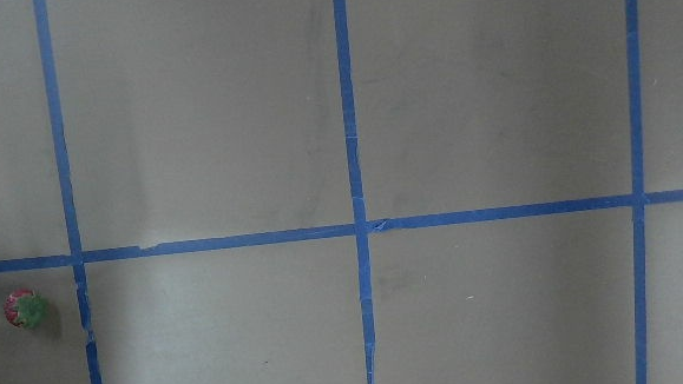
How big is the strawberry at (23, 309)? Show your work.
Physical span ≈ 3.0 cm
Opposite edges: (16, 325), (33, 291)
Span in the image = √((33 − 16)² + (325 − 291)²) = 38 px
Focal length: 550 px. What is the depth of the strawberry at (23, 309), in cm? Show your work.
Distance = focal length × physical span / span in the image = 550 × 3.0 / 38 = 43.4 cm
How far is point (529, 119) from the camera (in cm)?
45.6
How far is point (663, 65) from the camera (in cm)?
45.0
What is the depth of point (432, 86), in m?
0.45
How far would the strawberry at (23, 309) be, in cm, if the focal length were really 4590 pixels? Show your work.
Distance = focal length × physical span / span in the image = 4590 × 3.0 / 38 = 362.4 cm
